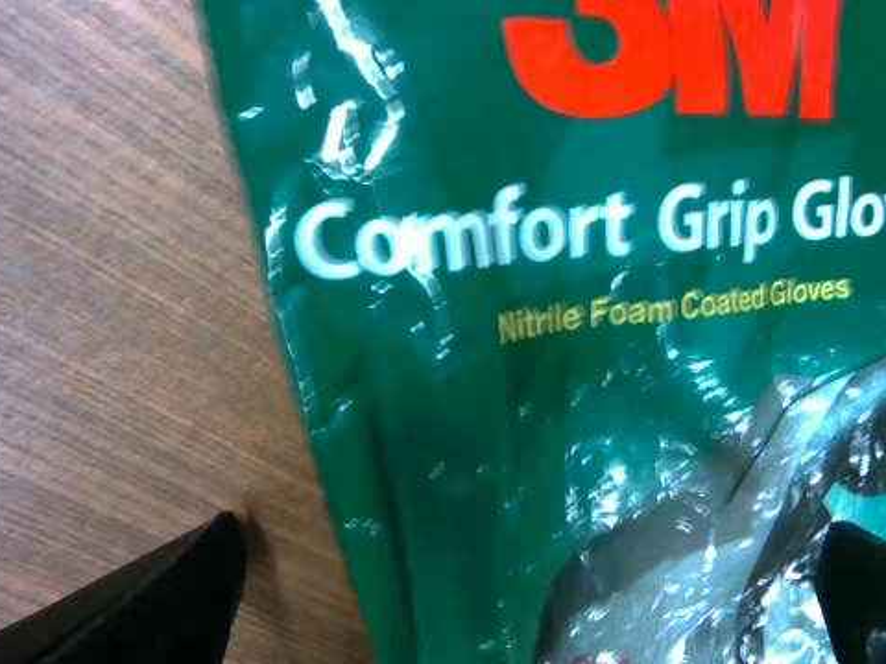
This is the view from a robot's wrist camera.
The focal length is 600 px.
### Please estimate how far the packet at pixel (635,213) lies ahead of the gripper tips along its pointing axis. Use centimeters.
Roughly 2.8 cm ahead of the tips.

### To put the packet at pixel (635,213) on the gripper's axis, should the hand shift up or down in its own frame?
The gripper should go up.

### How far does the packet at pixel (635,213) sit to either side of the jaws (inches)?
Roughly 0.7 in to the right.

